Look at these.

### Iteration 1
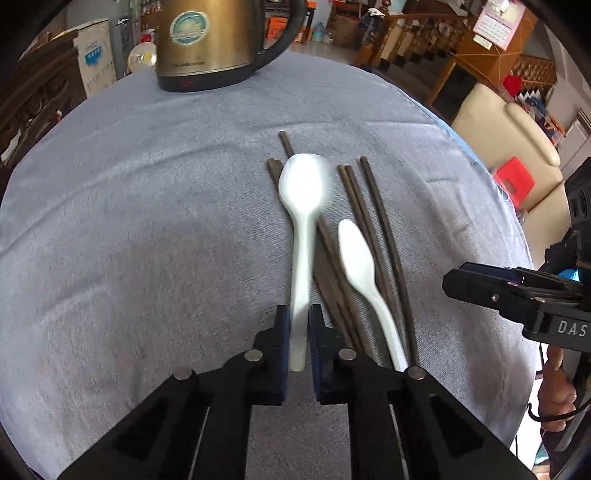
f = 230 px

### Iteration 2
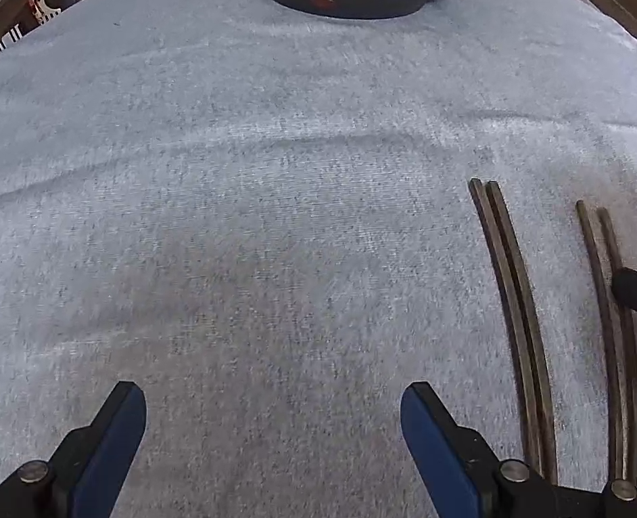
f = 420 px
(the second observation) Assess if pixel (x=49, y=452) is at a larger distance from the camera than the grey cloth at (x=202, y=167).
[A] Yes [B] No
[B]

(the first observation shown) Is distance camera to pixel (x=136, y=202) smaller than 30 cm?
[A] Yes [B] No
[A]

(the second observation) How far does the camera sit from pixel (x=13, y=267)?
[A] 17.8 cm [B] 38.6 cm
[A]

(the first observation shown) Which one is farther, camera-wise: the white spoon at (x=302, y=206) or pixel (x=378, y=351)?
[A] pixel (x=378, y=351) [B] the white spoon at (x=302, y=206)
[B]

